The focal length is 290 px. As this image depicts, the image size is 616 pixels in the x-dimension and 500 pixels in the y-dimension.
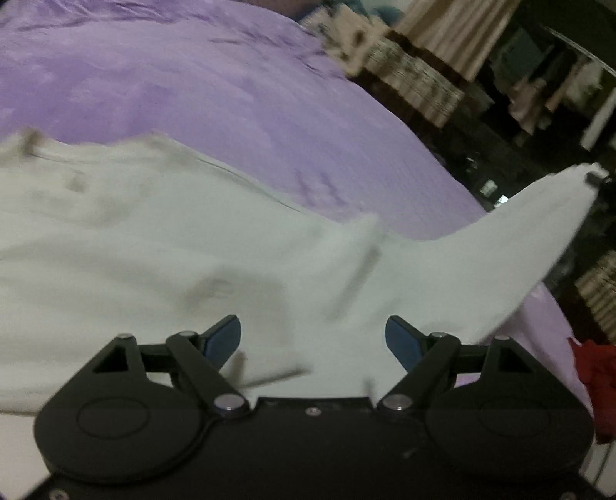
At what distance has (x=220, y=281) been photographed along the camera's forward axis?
162 mm

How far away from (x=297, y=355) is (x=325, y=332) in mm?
28

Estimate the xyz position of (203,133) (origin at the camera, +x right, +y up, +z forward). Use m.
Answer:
(-0.113, 0.122, 0.260)

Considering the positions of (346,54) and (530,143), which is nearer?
(346,54)

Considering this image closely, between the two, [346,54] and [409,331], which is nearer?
[409,331]

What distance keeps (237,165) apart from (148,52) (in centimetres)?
40.5

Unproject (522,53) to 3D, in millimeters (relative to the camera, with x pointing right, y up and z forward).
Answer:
(1539, 1478, 1300)

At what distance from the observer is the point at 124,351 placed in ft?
0.246

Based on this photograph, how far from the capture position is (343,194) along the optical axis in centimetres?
31.1

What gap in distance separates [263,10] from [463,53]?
1028 mm

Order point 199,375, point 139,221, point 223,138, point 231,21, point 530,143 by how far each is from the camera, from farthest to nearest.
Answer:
point 530,143
point 231,21
point 223,138
point 139,221
point 199,375

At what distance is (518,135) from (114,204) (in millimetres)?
2571

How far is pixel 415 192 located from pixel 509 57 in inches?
83.78

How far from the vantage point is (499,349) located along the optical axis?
77mm

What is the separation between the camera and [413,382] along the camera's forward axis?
6.9cm

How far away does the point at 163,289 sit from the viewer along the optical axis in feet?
0.457

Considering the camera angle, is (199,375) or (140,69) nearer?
(199,375)

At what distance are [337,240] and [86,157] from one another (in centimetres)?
22.3

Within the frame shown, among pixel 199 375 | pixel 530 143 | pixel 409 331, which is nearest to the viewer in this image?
pixel 199 375

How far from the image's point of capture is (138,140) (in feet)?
0.665

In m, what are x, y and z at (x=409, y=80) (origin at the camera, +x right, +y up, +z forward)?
(0.499, 0.907, 1.253)

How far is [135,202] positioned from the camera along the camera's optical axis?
164 millimetres

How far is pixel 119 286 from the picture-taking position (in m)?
0.125
